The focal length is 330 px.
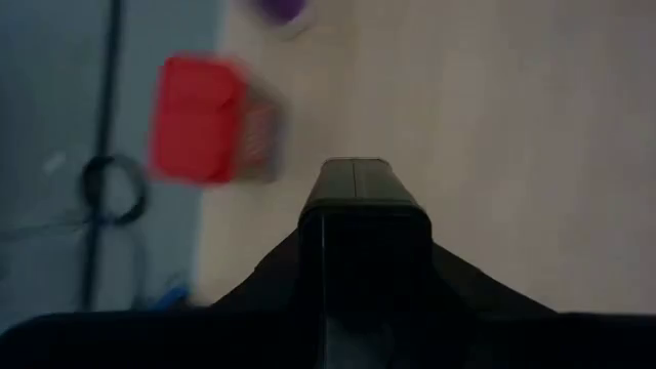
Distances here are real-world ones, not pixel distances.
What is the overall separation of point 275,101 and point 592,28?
25.3cm

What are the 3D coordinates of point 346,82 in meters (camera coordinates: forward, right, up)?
(0.231, 0.012, 0.073)

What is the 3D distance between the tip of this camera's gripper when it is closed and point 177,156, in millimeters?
108

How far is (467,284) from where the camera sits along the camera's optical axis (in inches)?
2.70

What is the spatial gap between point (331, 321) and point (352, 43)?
20.2 centimetres

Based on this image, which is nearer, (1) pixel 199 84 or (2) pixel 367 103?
(1) pixel 199 84

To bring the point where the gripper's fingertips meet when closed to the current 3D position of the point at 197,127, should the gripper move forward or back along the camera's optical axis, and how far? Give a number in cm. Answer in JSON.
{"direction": "forward", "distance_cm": 5.5}

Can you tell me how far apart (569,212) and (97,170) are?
1.55m

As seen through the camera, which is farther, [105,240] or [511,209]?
[105,240]

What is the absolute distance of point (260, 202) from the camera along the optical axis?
24.3 centimetres

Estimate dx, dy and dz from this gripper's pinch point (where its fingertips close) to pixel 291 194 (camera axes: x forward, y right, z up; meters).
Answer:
(0.129, -0.038, 0.014)

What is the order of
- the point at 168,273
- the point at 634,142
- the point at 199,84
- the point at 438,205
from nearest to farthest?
the point at 199,84 → the point at 438,205 → the point at 634,142 → the point at 168,273

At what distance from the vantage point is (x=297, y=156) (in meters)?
0.24

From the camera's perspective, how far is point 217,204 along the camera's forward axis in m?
0.25

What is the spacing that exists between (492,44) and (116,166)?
1.44 m

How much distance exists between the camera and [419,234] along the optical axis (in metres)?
0.07

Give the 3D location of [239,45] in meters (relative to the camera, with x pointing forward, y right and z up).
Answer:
(0.242, -0.066, 0.104)

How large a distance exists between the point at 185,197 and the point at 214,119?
1.20 metres

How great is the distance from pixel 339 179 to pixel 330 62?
0.16 meters

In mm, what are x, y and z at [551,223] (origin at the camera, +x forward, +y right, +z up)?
(261, 176, -29)

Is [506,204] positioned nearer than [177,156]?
No

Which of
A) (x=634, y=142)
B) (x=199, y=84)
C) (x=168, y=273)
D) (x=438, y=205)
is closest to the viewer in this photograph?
(x=199, y=84)

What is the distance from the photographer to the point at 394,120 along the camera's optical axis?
227 mm

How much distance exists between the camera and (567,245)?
260mm

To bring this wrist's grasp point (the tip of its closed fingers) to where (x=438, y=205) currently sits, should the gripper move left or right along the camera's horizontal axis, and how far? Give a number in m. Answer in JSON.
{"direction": "right", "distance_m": 0.063}

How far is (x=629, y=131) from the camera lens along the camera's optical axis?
25.3cm

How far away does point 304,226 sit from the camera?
0.07m
